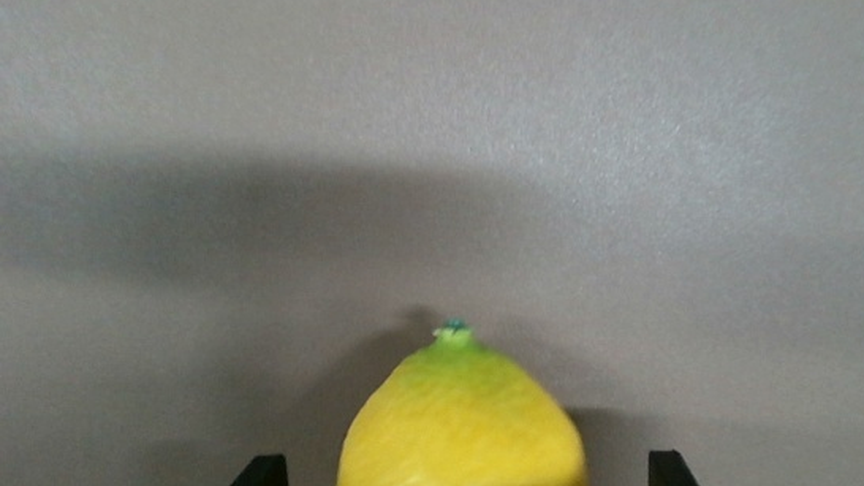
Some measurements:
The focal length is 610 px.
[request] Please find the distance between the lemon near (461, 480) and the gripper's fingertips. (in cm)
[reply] 5 centimeters
